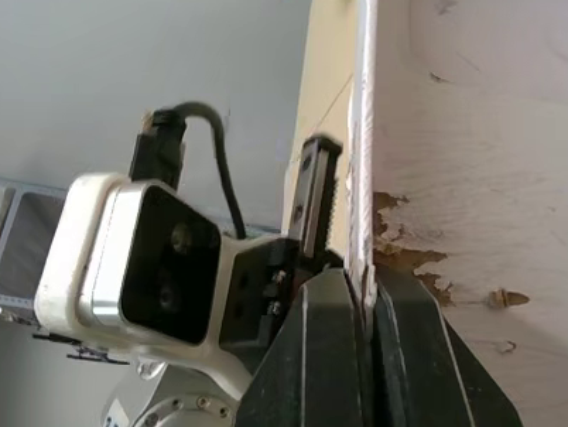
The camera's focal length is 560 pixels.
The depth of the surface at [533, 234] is 12.1 centimetres.
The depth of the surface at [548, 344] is 11.2 centimetres.
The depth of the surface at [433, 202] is 12.2 centimetres.
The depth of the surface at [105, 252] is 14.9 centimetres.
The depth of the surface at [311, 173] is 19.7 centimetres.
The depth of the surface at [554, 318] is 11.4 centimetres.
